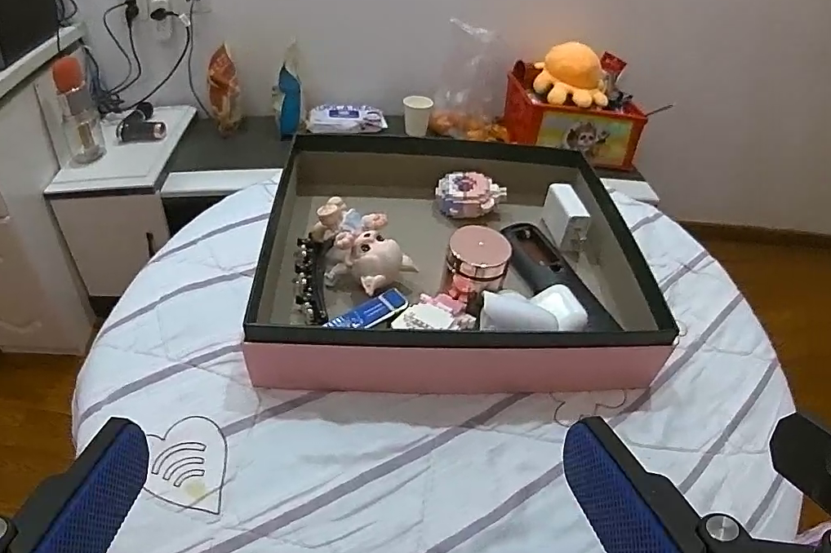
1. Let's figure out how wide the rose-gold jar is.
4.2 cm
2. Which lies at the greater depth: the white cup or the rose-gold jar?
The white cup
